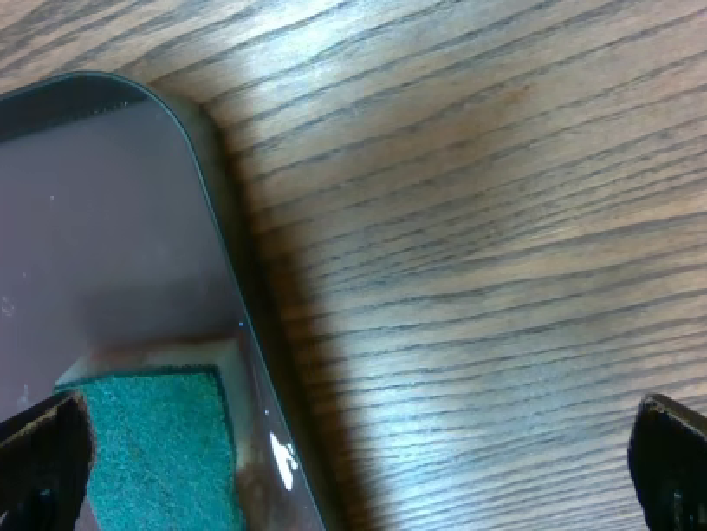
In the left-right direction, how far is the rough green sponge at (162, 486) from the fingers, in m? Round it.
0.06 m left or so.
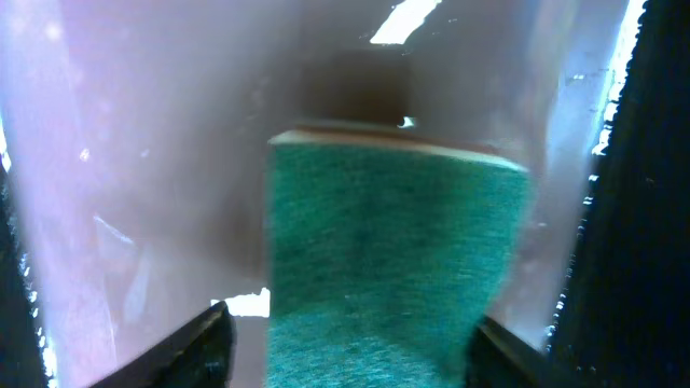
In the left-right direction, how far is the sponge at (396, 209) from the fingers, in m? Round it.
0.01 m right or so.
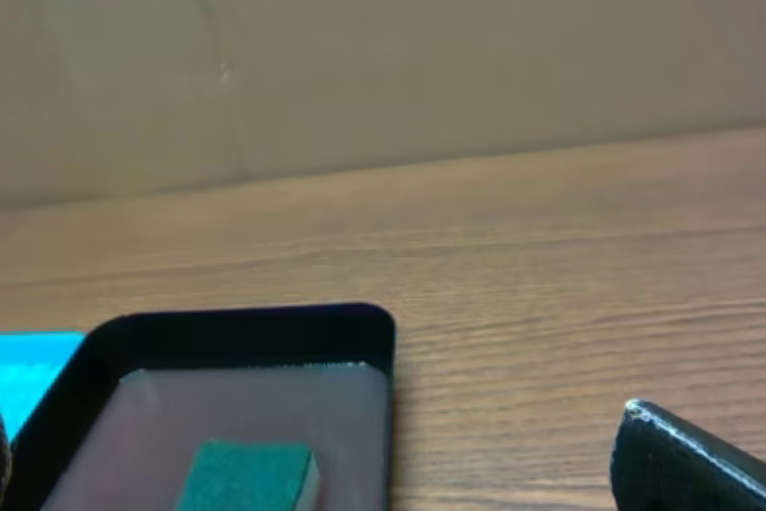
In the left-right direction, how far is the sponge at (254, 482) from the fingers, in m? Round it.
0.02 m left or so.
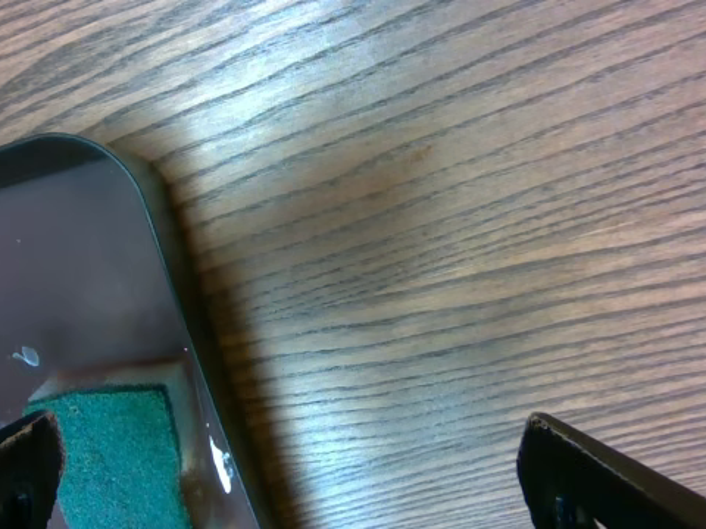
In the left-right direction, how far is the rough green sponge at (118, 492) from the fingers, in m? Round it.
0.06 m left or so.
